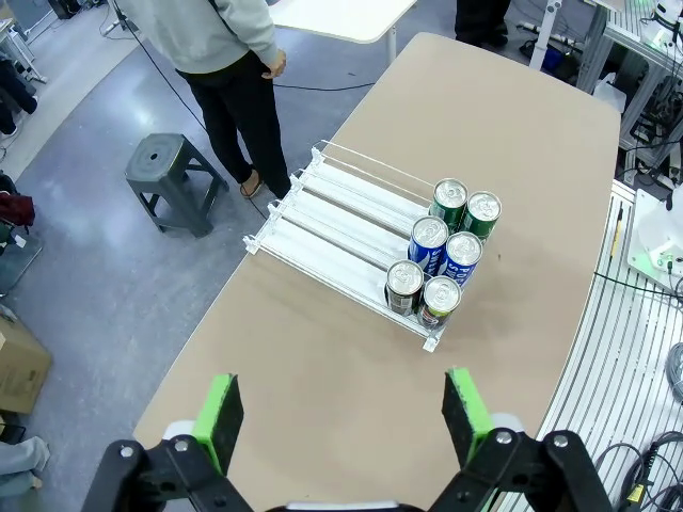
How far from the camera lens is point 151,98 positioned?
88.25 inches

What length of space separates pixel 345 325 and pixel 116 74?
3036mm

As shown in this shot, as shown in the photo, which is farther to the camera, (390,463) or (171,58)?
(171,58)

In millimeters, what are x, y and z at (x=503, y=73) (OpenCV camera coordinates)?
(407, -474, 836)

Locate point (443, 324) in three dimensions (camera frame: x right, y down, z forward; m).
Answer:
(0.154, 0.098, 0.567)

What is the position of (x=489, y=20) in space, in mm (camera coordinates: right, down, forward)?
(896, -1464, 1909)

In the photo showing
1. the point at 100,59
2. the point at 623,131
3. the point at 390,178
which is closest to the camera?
the point at 390,178

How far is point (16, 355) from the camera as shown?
1.309 m

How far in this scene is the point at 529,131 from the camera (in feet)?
2.473

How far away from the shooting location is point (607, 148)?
721 millimetres

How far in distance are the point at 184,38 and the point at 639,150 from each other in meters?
2.081

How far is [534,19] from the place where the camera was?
7.410 ft

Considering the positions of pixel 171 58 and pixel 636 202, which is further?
pixel 171 58

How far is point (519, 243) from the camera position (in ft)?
2.145

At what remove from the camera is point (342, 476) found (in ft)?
1.749

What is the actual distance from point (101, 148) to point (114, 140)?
108 millimetres

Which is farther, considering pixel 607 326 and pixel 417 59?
pixel 417 59

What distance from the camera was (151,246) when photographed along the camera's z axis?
1769 millimetres

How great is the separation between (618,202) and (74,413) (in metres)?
2.295

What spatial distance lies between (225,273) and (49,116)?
2450 millimetres

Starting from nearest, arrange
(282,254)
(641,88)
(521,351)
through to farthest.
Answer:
(521,351), (282,254), (641,88)

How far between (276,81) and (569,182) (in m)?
1.938

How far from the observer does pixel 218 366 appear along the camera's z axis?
2.033 feet
